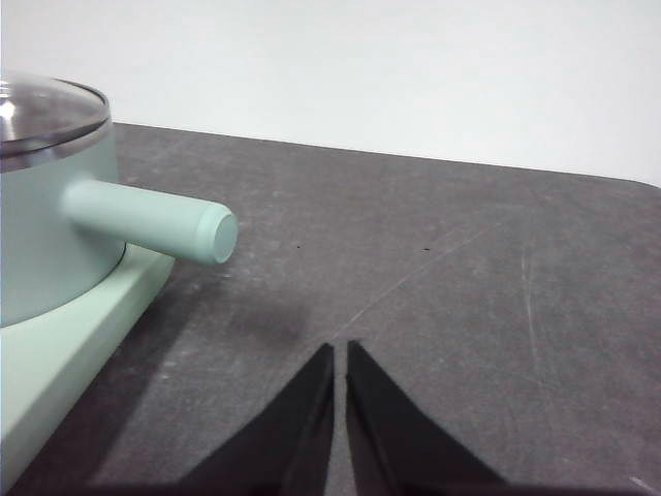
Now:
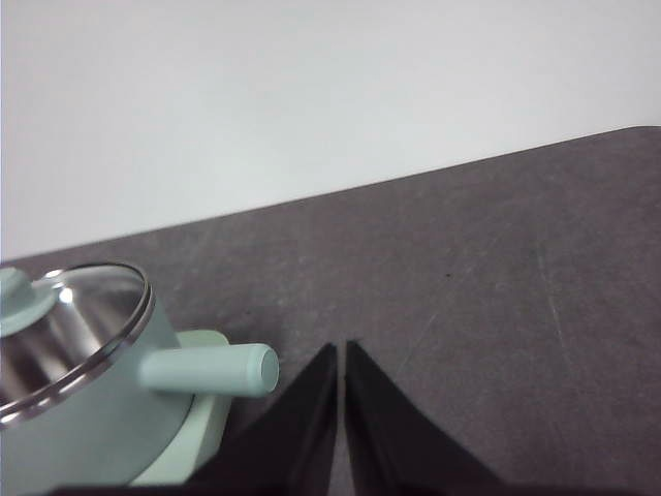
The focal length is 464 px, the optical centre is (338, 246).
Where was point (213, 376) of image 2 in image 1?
[153, 221]
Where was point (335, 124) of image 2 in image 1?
[351, 76]
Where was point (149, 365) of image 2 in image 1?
[78, 191]
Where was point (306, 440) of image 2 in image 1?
on the gripper
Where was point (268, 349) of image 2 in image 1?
[228, 213]
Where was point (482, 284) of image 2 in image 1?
[460, 266]
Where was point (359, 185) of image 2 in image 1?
[354, 150]
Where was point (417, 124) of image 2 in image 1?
[433, 106]
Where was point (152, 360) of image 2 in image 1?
[83, 187]
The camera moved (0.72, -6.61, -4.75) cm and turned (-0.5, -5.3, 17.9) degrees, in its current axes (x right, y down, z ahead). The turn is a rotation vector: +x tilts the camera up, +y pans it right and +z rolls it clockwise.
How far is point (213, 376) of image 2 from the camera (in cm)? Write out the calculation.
In image 1: (153, 221)
Lens distortion: small
Corrected for the turn = (153, 221) rotated by (0.5, 5.3, -17.9) degrees = (201, 268)
Shift in y = 268 - 376 = -108 px
Pixels from centre = 268 - 246 = 22 px
Depth = (focal length · move down - pixels from centre · move ahead) / shift = (464 · (-6.61) - 22 · (-4.75)) / (-108) = (-3067.04 - (-104.5)) / (-108) = -2962.54 / (-108) = 27.4 cm
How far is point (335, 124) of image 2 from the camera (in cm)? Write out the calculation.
In image 1: (351, 76)
Lens distortion: small
Corrected for the turn = (351, 76) rotated by (0.5, 5.3, -17.9) degrees = (340, 69)
Shift in y = 69 - 124 = -55 px
Pixels from centre = 69 - 246 = -177 px
Depth = (focal length · move down - pixels from centre · move ahead) / shift = (464 · (-6.61) - (-177) · (-4.75)) / (-55) = (-3067.04 - 840.75) / (-55) = -3907.79 / (-55) = 71.1 cm
